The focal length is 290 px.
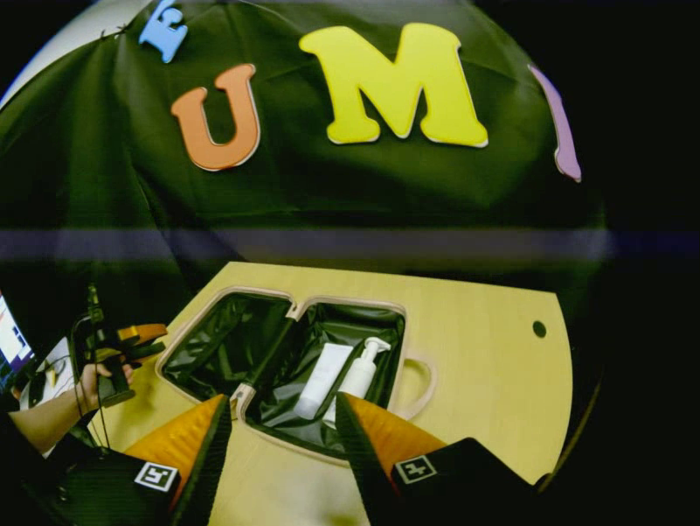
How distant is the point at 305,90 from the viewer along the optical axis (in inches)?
23.94

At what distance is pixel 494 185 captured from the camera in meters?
0.632

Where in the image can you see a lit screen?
[1, 337]

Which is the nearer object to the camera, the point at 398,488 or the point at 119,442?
the point at 398,488

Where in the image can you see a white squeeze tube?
(323, 378)

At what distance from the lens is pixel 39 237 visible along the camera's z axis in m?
0.527

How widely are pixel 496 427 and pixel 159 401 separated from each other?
0.672 meters

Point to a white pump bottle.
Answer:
(361, 375)

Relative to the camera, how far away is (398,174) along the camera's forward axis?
70.0 centimetres

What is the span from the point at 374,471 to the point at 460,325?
1.885 feet

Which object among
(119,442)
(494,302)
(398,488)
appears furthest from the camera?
(494,302)

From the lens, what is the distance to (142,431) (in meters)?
0.365

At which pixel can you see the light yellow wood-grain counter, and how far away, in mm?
(489, 359), 504 mm

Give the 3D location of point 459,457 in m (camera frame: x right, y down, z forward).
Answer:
(0.044, 0.071, 0.073)

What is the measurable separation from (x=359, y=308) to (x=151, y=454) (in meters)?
0.547

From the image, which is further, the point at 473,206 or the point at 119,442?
the point at 473,206

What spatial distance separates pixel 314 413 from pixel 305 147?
69.7 centimetres

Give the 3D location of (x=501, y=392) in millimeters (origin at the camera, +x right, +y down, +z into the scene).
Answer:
(303, 245, 433)

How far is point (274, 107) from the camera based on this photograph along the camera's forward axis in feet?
2.114

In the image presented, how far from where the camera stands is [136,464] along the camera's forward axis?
4.9 cm

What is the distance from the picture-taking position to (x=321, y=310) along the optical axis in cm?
63.1
